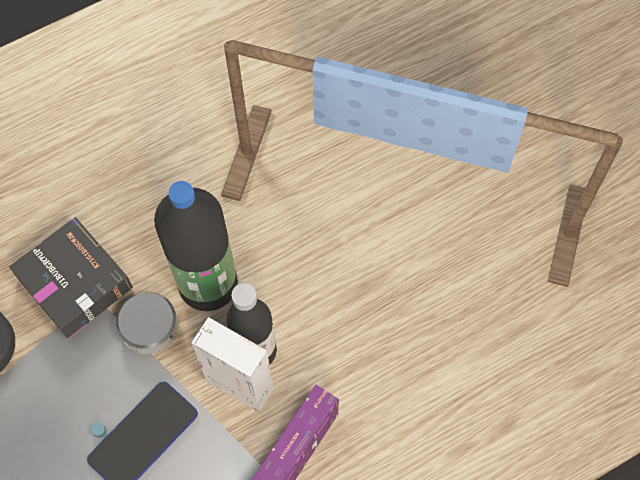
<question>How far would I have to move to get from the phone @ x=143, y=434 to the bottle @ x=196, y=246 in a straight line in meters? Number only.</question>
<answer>0.31</answer>
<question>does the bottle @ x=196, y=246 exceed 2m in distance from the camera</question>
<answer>No</answer>
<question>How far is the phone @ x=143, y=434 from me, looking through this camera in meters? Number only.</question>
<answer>1.52</answer>
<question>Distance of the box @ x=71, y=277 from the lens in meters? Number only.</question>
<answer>1.57</answer>
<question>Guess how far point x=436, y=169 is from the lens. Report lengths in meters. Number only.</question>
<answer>1.68</answer>
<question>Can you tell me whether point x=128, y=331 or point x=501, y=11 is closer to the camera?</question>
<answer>point x=128, y=331</answer>
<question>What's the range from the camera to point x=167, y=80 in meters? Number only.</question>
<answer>1.75</answer>
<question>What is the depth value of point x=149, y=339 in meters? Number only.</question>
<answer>1.54</answer>
